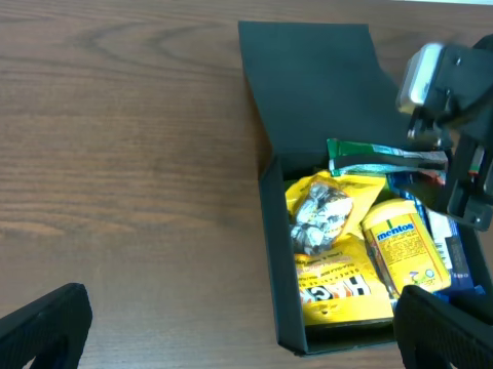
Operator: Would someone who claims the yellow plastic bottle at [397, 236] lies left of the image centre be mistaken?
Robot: Yes
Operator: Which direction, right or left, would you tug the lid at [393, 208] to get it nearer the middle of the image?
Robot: Left
